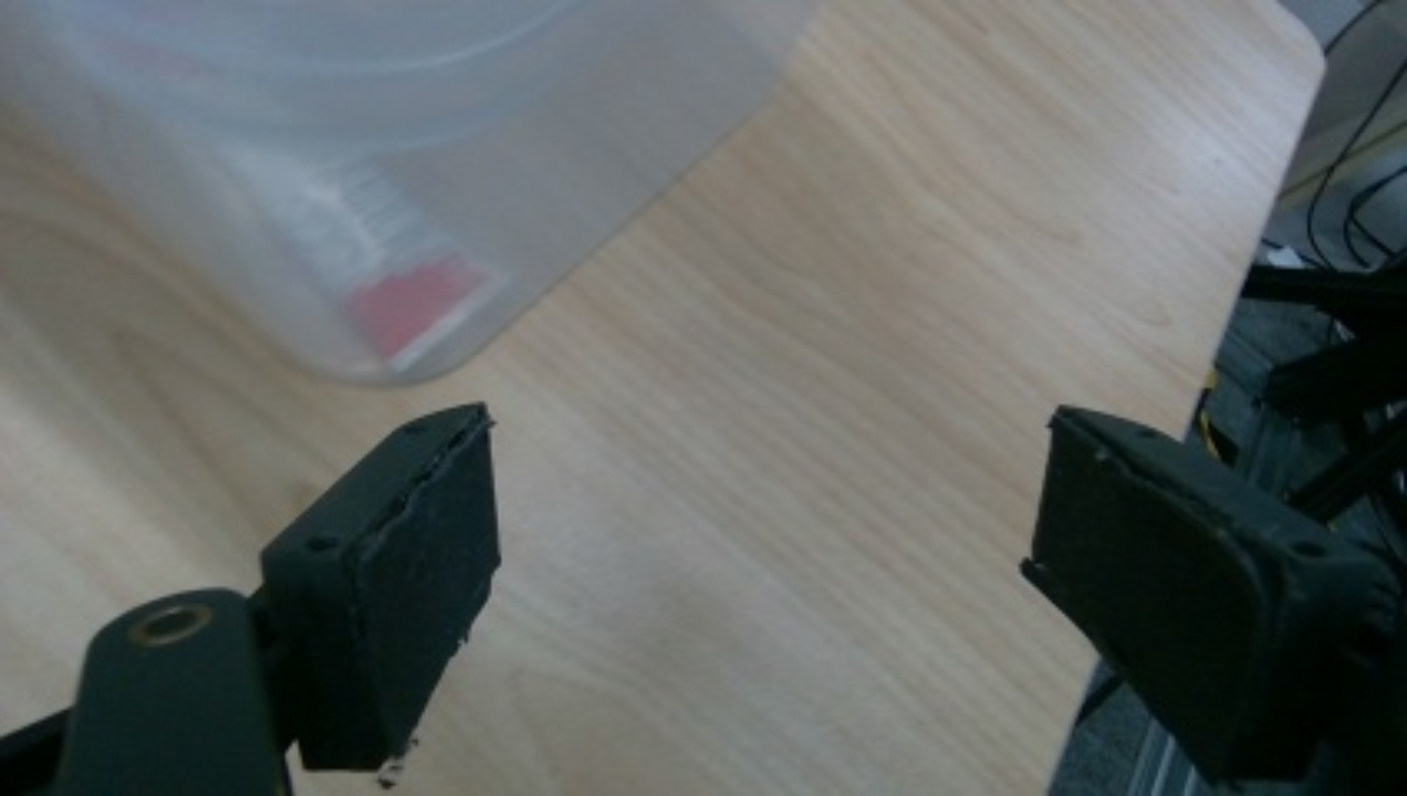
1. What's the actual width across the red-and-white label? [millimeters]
~28 mm
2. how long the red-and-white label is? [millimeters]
~51 mm
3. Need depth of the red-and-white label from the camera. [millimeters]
~161 mm
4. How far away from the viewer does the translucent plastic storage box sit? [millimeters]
~195 mm
